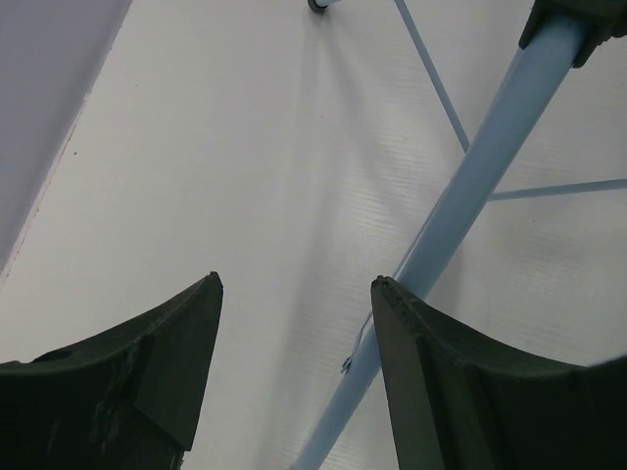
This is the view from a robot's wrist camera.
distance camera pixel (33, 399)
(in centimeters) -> Approximately 5.0cm
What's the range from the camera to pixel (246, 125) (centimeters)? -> Approximately 34.9cm
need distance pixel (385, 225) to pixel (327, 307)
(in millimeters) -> Approximately 80mm
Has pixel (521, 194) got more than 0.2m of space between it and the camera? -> Yes
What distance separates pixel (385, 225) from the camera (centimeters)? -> Approximately 30.8cm
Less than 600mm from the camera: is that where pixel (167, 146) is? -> Yes
